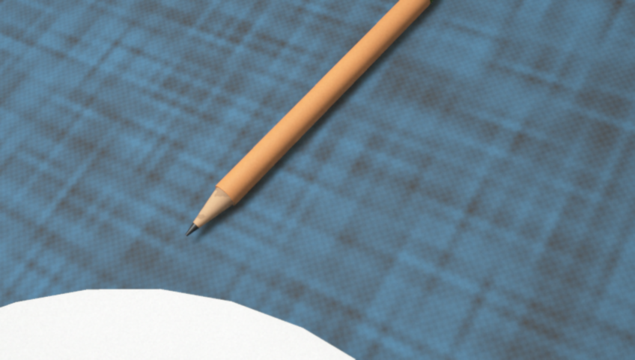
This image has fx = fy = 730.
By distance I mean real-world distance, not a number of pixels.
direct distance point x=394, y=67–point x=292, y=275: 8.2 centimetres
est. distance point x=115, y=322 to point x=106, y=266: 3.0 centimetres
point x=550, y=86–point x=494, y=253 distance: 6.2 centimetres
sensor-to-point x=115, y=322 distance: 20.6 centimetres
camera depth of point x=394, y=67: 25.3 centimetres
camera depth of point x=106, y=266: 23.1 centimetres
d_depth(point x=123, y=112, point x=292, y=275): 4.4 centimetres
